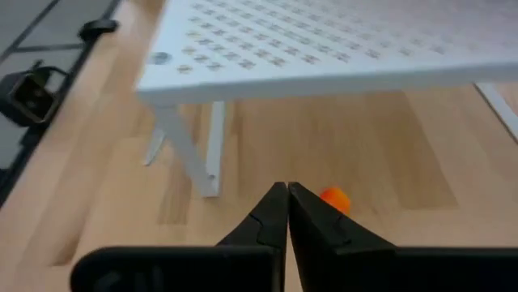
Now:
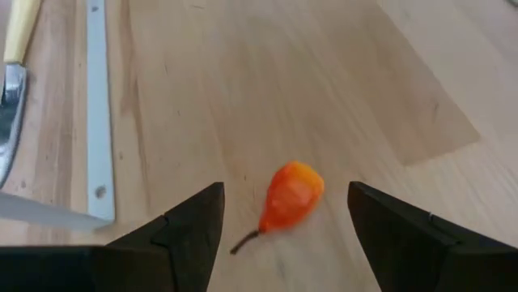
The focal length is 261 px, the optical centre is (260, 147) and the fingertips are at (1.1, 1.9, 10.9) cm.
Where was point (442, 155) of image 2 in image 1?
[429, 208]
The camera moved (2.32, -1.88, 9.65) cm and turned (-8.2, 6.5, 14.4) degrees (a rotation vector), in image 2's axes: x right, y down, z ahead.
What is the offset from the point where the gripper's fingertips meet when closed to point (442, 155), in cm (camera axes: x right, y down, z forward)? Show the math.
In image 1: (429, 208)
Lens distortion: small
Without the rotation = (429, 208) rotated by (8.2, -6.5, -14.4) degrees = (393, 131)
Parallax in x = 393 - 442 = -49 px
Pixels from centre = 393 - 260 = 133 px
Depth = (focal length * move right - pixels from centre * move ahead) / parallax = (261 * 2.32 - 133 * 9.65) / (-49) = (605.52 - 1283.45) / (-49) = -677.93 / (-49) = 13.8 cm
Right of the camera ~ 9.8 cm
Down from the camera ~ 0.4 cm
Offset = (right, down, depth) - fingertips = (9.8, 0.4, 13.8) - (1.1, 1.9, 10.9) = (8.7, -1.5, 2.9) cm
Between the fingers? no
